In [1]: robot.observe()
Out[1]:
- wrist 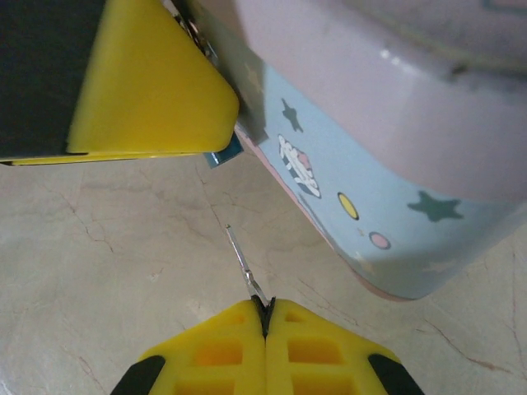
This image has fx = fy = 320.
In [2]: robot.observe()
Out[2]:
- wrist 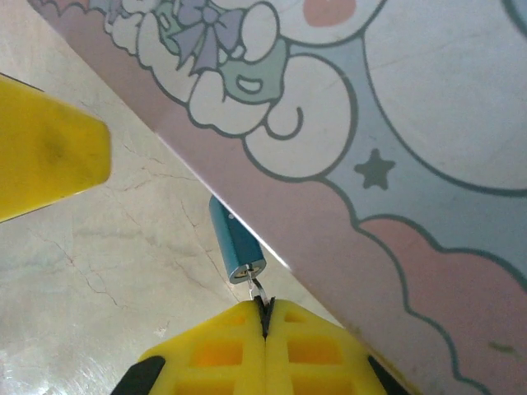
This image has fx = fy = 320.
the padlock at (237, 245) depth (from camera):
9.1 centimetres
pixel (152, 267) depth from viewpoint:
17.7 centimetres
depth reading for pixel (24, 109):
7.2 centimetres
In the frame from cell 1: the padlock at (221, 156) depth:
9.0 centimetres
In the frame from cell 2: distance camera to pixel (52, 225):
22.8 centimetres
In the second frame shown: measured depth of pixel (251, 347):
6.7 centimetres
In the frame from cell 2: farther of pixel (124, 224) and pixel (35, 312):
Pixel (35, 312)
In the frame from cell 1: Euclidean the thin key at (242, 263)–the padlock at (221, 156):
8.3 centimetres
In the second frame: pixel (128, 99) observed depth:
7.7 centimetres
